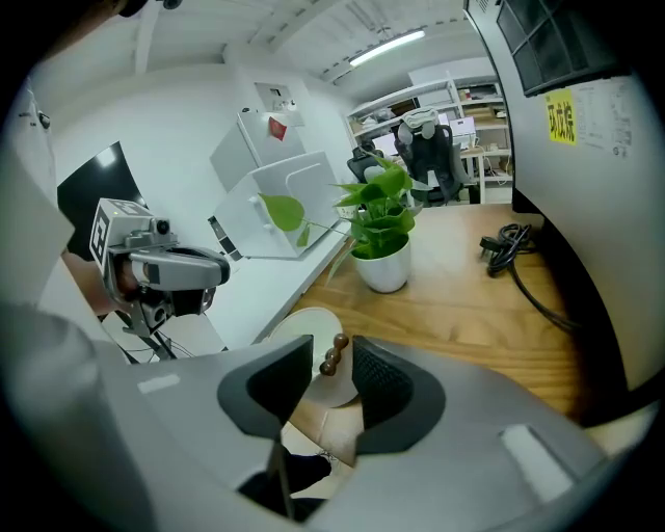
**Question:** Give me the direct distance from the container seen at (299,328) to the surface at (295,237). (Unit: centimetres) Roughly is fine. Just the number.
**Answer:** 30

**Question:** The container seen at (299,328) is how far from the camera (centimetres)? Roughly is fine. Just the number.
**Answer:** 15

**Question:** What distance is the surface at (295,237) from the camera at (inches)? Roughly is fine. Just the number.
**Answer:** 16

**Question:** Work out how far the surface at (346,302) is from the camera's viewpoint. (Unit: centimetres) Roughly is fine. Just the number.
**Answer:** 28

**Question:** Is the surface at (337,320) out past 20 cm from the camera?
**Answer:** no

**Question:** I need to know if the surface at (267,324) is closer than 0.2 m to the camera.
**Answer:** no

